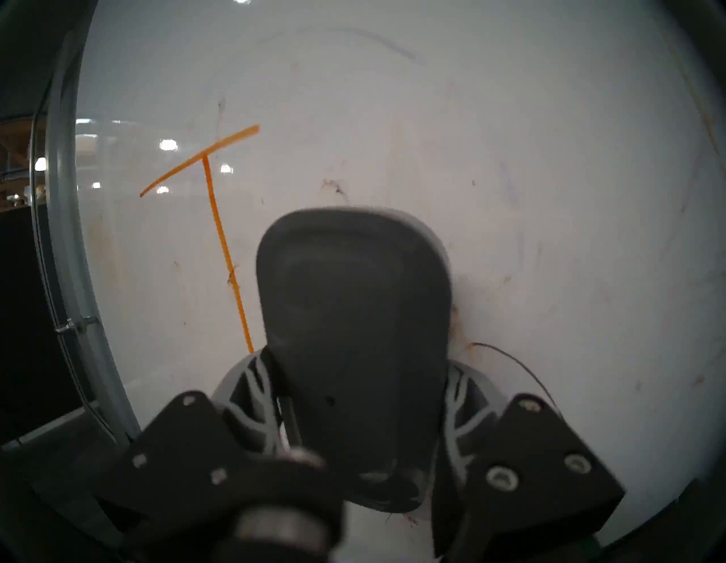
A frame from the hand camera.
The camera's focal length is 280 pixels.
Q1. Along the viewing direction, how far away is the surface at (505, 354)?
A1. About 9.2 cm.

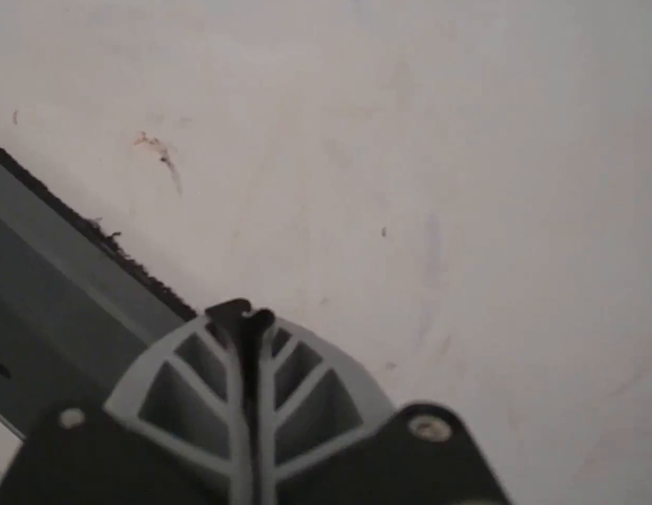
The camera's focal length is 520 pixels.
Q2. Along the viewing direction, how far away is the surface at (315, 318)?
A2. About 11.9 cm.

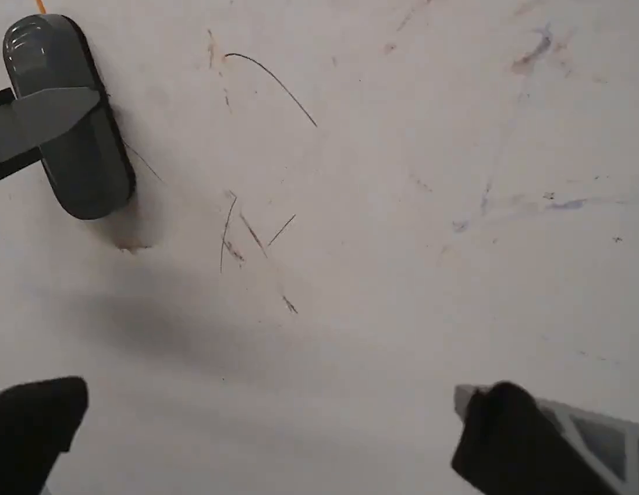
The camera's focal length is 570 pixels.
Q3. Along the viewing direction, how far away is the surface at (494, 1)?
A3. About 21.8 cm.

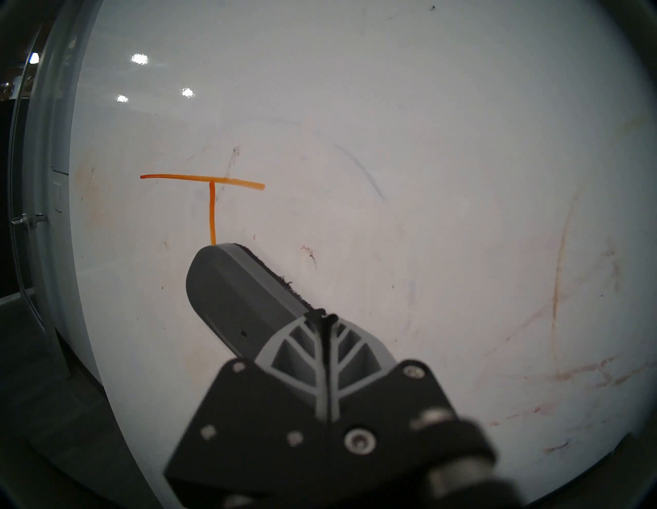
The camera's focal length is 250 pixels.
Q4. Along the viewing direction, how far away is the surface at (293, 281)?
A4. About 15.7 cm.

